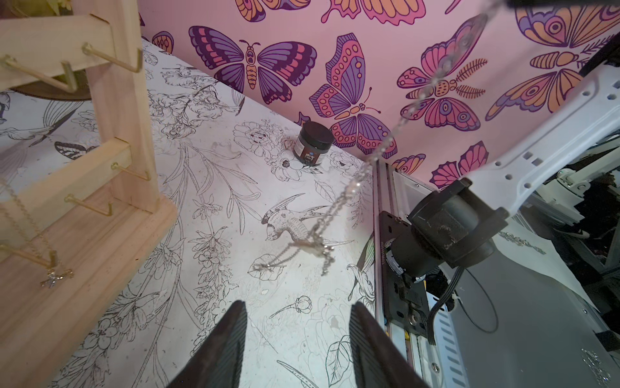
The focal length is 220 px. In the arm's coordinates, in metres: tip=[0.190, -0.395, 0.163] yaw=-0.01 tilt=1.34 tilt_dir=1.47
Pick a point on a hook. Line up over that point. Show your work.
Hook: at (48, 80)
Going straight down, the gripper lands at: (236, 386)
Error right in the picture ≈ -0.149 m
Error up in the picture ≈ 0.086 m
Picture right, in the arm's axes = (cos(yaw), sin(yaw)) = (cos(-0.01), sin(-0.01)) = (1.000, -0.010)
Picture up, in the arm's axes = (-sin(yaw), cos(yaw)) = (0.010, 1.000)
Move = error right × picture right + error up × picture up = -0.149 × (1.000, -0.010) + 0.086 × (0.010, 1.000) = (-0.148, 0.087) m
New position = tip + move = (0.190, -0.395) + (-0.148, 0.087) = (0.042, -0.308) m
Length of the move = √((-0.148)² + 0.087²) = 0.172 m
Lined up before moving (within 0.02 m)? 0.172 ≥ 0.02, so no
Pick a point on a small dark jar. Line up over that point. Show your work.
Small dark jar: at (315, 139)
Going straight down, the gripper lands at: (236, 386)
Error right in the picture ≈ 0.065 m
Error up in the picture ≈ 0.338 m
Picture right, in the arm's axes = (cos(yaw), sin(yaw)) = (cos(-0.01), sin(-0.01)) = (1.000, -0.010)
Picture up, in the arm's axes = (-sin(yaw), cos(yaw)) = (0.010, 1.000)
Move = error right × picture right + error up × picture up = 0.065 × (1.000, -0.010) + 0.338 × (0.010, 1.000) = (0.068, 0.337) m
New position = tip + move = (0.190, -0.395) + (0.068, 0.337) = (0.258, -0.058) m
Length of the move = √(0.068² + 0.337²) = 0.344 m
Lined up before moving (within 0.02 m)? 0.344 ≥ 0.02, so no
